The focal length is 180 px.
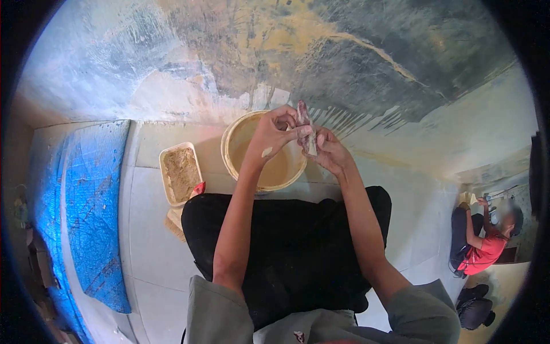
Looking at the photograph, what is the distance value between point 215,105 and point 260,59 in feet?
0.687

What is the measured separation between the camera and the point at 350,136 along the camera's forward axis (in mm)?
577

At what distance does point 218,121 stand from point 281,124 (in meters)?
0.261

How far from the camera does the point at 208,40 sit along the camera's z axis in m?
0.219

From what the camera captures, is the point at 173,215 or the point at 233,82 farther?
the point at 173,215

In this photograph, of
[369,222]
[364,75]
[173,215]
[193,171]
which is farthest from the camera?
[193,171]

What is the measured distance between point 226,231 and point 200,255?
0.417 feet

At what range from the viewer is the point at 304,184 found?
57.5 cm

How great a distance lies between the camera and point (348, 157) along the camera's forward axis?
0.348 metres

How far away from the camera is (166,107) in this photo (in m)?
0.428

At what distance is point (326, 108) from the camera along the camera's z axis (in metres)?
0.407

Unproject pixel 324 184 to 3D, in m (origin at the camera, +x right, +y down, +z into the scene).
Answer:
(0.175, 0.029, 0.585)

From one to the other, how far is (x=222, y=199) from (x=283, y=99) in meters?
0.272

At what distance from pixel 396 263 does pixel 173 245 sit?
2.872ft

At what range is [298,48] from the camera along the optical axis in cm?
23.8

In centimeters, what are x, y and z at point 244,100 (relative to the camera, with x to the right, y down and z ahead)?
(-7.1, -18.8, 40.5)

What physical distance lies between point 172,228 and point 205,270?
0.186m

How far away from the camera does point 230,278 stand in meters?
0.272

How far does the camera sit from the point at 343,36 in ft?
0.634

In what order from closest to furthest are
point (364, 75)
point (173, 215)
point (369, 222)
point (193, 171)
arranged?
point (364, 75), point (369, 222), point (173, 215), point (193, 171)

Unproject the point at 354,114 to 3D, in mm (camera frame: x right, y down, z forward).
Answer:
(215, -161, 407)

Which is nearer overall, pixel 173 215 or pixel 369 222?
pixel 369 222
